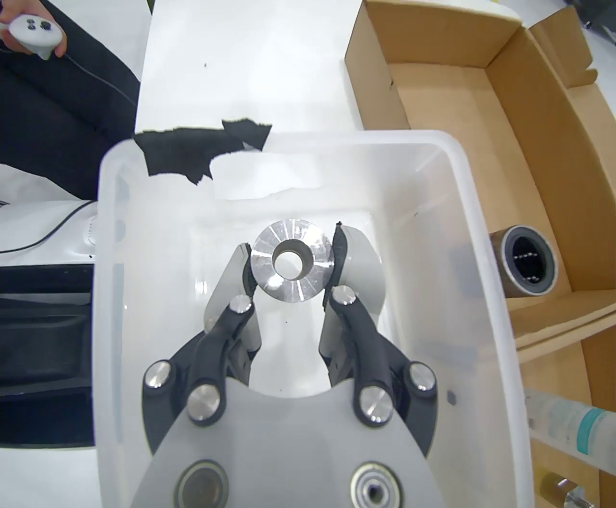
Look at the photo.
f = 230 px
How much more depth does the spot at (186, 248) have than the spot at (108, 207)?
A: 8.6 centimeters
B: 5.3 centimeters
A
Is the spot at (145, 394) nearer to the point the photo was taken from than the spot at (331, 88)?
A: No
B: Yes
B
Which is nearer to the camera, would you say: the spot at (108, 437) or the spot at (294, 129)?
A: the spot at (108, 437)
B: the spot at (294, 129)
A
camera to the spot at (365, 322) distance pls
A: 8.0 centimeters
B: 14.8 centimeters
A
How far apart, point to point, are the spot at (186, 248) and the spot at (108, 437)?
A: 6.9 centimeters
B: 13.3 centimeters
B
